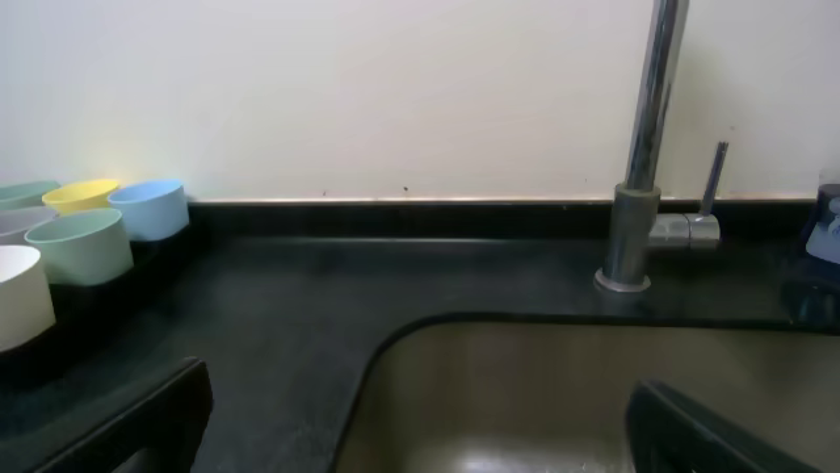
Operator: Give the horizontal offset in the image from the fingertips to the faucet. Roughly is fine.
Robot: Right: 0.19 m.
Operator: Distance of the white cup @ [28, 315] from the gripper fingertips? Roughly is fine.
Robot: ~0.39 m.
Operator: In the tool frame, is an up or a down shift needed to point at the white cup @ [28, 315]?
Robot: Down.
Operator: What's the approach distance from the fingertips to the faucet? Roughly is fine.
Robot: ~0.27 m.
